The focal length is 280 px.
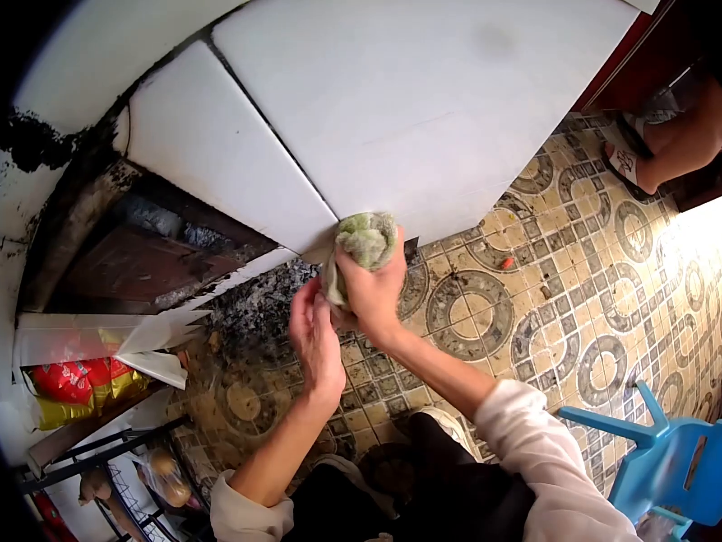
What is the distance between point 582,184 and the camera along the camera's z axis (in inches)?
22.00

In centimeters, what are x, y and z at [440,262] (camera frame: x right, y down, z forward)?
(17.1, -2.0, 58.9)

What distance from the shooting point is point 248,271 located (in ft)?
1.14

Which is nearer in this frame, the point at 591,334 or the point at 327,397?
the point at 327,397

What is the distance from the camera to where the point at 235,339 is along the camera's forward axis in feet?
2.09

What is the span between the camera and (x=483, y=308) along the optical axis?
1.838 feet

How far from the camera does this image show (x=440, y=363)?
0.29 meters

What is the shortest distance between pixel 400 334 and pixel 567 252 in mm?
537

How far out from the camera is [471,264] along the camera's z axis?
57.8cm

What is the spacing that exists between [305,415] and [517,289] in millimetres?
517

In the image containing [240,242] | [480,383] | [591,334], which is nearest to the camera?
[480,383]

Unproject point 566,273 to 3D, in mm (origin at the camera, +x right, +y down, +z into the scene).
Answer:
(492, 0, 540)

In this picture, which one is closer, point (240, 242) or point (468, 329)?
point (240, 242)

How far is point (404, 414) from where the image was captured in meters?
0.55

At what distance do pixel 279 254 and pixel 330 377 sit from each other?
0.520 ft

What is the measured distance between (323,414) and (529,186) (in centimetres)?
67.0

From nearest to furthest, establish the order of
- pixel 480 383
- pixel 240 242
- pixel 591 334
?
pixel 480 383 < pixel 240 242 < pixel 591 334

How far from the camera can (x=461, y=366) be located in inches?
11.22

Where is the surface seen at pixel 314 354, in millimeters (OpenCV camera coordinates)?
(-51, 89, 289)

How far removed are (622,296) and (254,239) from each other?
848 millimetres

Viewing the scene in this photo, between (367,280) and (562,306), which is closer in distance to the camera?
(367,280)

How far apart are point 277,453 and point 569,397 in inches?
26.09

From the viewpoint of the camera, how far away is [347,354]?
1.948 ft
